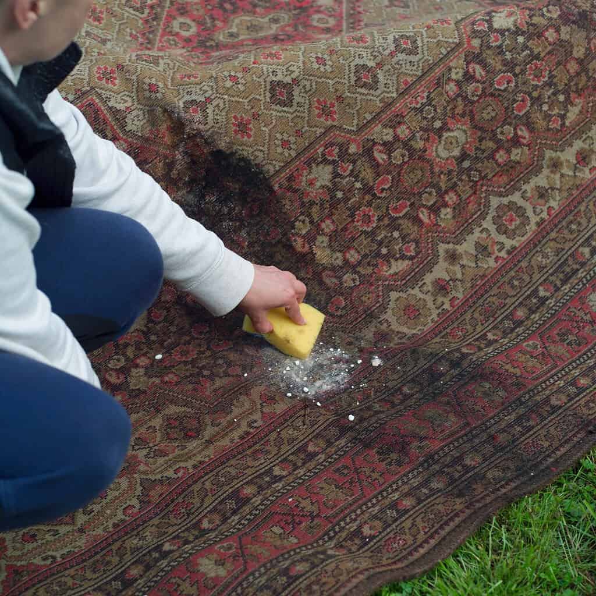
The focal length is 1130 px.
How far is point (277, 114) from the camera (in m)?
1.78
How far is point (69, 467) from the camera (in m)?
1.20
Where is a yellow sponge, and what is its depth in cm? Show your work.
Position in the image: (291, 330)
Edges: (242, 329), (319, 330)
Size in pixels = √((319 − 242)² + (330 − 329)²) = 77 px
Actual size ≈ 11.0 cm
Distance from the camera = focal length × actual size ÷ size in pixels = 1130 × 11.0 ÷ 77 = 161.4 cm
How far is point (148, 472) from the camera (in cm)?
149.2
